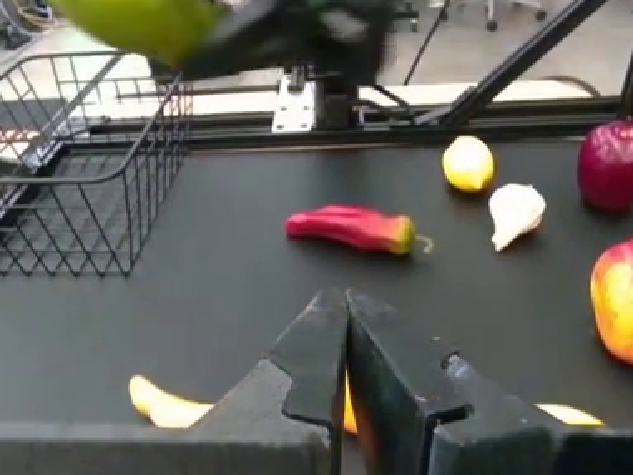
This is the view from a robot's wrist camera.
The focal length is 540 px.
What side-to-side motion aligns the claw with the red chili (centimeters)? Right: 4.0 centimeters.
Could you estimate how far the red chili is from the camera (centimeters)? 49.9 centimeters.
